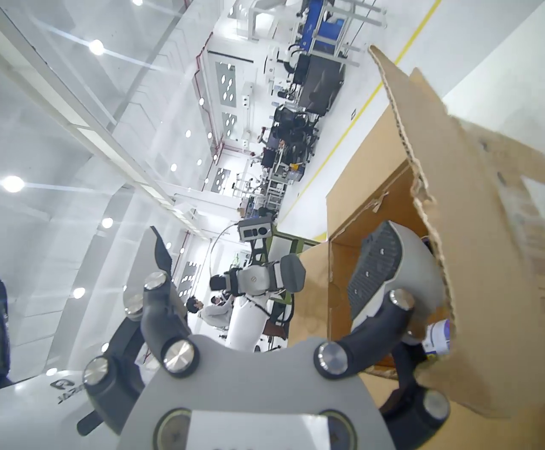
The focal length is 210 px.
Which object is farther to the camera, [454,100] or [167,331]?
[454,100]

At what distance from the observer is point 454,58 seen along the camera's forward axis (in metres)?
1.162

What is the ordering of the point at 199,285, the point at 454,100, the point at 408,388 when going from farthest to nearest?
the point at 199,285
the point at 454,100
the point at 408,388

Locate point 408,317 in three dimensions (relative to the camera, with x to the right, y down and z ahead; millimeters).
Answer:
(46, 33, 64)

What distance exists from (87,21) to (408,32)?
456.3cm

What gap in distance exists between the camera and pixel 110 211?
14.767 feet

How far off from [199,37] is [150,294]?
697.1cm

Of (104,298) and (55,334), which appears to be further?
(104,298)

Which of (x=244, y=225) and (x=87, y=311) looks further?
(x=87, y=311)

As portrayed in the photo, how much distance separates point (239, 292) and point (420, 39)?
8.179ft

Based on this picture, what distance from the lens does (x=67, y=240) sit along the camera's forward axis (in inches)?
139.03

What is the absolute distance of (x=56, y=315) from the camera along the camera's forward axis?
341.3cm

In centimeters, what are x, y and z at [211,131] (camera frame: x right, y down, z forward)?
(-188.3, -288.9, 663.3)

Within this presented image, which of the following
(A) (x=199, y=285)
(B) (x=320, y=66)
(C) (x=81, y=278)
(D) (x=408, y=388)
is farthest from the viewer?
(A) (x=199, y=285)

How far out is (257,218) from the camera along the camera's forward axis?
39.4cm

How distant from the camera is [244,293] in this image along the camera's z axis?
0.352 meters

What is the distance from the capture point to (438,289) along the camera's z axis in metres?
0.071

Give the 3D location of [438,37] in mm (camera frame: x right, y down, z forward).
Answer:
(1292, -1380, 1356)

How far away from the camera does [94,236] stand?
4073 mm

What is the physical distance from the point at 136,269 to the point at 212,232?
7186 millimetres

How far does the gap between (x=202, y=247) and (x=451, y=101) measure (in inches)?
284.81

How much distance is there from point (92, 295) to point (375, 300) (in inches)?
223.68

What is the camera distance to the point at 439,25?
1.358 meters
